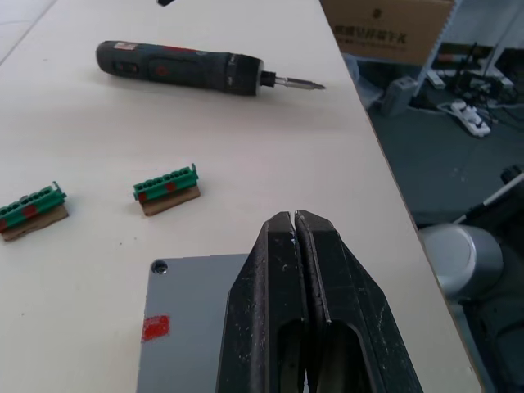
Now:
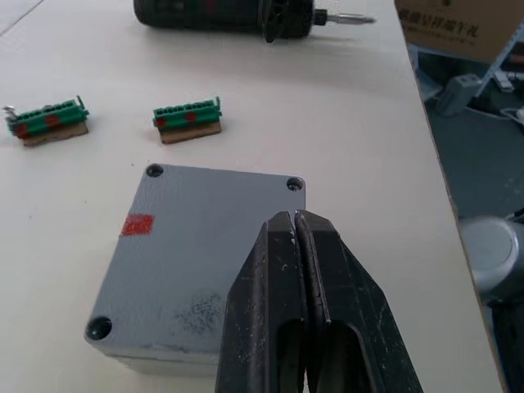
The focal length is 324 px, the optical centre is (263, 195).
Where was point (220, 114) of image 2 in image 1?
[197, 177]
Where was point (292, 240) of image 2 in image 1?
on the gripper
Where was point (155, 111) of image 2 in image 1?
[136, 187]
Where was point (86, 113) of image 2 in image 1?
[63, 196]
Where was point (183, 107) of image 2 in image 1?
[162, 178]
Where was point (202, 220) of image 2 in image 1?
[214, 311]
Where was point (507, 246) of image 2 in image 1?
[466, 251]
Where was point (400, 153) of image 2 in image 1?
[366, 190]
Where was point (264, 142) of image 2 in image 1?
[243, 199]
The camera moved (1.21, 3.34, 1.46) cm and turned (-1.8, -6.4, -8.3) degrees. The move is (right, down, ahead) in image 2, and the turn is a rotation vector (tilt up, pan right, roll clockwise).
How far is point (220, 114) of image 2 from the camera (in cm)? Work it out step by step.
In image 1: (197, 177)
Lens distortion: small
With the camera's turn undone = (197, 177) rotated by (1.8, 6.4, 8.3) degrees = (238, 161)
Disparity in y = 161 - 114 = 47 px
Pixels from centre = 161 - 195 = -34 px
Depth = (focal length * move down - pixels from centre * move ahead) / disparity = (324 * 3.34 - (-34) * 1.46) / 47 = (1082.16 - (-49.64)) / 47 = 1131.8 / 47 = 24.1 cm
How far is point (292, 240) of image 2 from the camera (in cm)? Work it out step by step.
In image 1: it moves with the camera, so can't triangulate
Estimated depth ~ 7.5 cm
